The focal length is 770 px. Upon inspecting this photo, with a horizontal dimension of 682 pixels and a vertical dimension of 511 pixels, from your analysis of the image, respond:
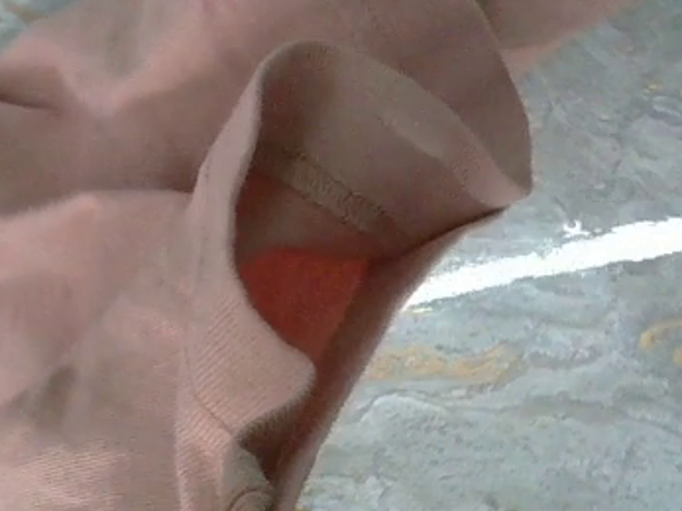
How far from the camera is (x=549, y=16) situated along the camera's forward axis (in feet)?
0.563

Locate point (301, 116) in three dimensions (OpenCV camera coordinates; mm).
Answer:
(-7, -23, 129)

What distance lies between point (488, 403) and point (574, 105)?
9.7cm

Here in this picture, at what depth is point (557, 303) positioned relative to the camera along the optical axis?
0.218 metres

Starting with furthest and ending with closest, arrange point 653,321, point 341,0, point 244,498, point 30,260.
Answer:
point 30,260 → point 653,321 → point 341,0 → point 244,498

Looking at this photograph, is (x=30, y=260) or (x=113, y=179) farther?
(x=30, y=260)

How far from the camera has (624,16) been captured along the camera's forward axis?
0.585ft

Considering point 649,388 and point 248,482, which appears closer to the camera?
point 248,482

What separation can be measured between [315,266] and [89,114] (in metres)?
0.116

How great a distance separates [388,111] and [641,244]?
104 mm

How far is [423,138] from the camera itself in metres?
0.129

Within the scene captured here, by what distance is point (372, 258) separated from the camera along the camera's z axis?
0.148 m

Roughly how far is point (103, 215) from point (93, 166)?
1.6 cm

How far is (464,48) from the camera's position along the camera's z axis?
0.514ft

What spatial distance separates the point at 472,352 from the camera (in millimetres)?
236

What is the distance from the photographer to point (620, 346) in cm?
21.8

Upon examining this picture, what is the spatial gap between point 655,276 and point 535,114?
0.051m

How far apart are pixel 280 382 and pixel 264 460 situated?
0.014 meters

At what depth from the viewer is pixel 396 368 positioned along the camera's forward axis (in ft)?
0.821

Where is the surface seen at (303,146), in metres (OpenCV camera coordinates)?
(-0.007, -0.019, 0.135)

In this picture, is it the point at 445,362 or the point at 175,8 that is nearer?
the point at 175,8

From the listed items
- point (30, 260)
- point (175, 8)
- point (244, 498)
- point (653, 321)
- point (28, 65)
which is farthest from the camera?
point (30, 260)

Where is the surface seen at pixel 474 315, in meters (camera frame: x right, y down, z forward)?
(0.038, 0.017, 0.230)
